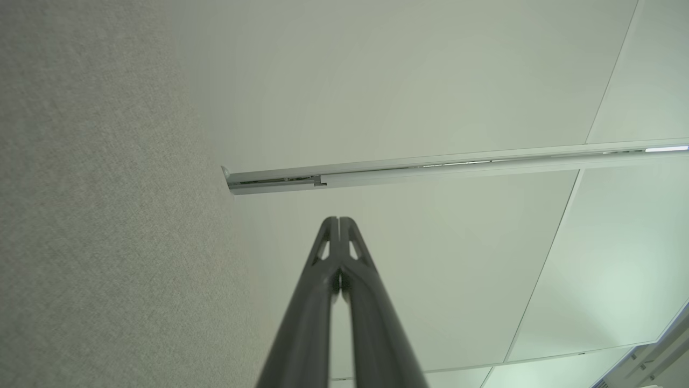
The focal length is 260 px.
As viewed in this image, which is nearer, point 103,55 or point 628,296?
point 103,55

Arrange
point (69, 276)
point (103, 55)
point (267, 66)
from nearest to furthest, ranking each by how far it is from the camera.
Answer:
point (69, 276)
point (103, 55)
point (267, 66)

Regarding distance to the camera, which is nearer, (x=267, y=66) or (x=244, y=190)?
(x=267, y=66)

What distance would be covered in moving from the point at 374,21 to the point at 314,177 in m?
0.40

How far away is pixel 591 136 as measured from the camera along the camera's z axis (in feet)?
2.39

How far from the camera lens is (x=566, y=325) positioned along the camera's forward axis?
115.8 cm

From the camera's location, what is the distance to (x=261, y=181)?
0.74 meters

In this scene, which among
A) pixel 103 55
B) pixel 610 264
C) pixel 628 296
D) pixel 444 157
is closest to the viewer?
pixel 103 55

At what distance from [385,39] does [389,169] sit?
0.32 meters

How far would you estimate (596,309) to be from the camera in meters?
1.12

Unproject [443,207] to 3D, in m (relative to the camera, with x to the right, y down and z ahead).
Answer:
(0.304, 0.006, 0.804)

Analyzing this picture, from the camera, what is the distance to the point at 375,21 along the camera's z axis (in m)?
0.57

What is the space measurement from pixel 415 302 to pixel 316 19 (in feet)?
3.08

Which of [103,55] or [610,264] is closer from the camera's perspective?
[103,55]

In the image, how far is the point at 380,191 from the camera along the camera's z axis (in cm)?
76.2

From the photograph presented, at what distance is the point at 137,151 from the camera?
0.21 metres

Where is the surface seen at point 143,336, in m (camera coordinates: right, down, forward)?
(-0.145, 0.095, 0.186)

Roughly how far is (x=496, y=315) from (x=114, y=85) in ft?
4.29

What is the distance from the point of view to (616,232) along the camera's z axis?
2.977ft

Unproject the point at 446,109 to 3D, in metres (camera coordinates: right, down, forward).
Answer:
(0.261, -0.245, 0.670)

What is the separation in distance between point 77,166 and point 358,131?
23.17 inches

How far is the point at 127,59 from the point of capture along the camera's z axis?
0.682 ft

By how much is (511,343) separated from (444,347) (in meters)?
0.32
